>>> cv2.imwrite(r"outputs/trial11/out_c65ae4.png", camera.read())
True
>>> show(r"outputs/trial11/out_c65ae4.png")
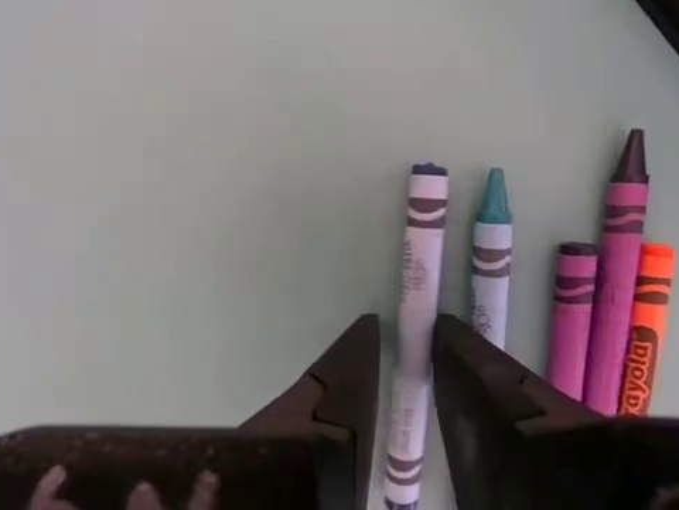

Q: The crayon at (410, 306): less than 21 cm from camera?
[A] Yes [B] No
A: A
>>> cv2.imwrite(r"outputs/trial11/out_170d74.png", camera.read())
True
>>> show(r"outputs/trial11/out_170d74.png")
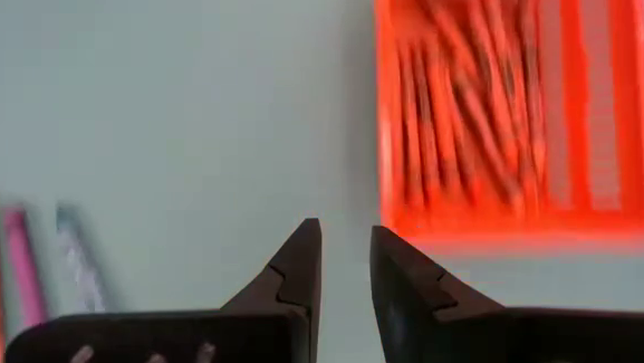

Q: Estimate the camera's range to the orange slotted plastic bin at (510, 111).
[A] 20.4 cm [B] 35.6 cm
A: A
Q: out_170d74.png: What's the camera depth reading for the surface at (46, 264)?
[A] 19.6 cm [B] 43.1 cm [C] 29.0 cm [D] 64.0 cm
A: A
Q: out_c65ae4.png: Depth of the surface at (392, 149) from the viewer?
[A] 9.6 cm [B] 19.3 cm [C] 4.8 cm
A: A
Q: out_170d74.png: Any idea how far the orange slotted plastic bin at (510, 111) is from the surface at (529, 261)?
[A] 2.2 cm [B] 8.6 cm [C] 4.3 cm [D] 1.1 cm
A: B
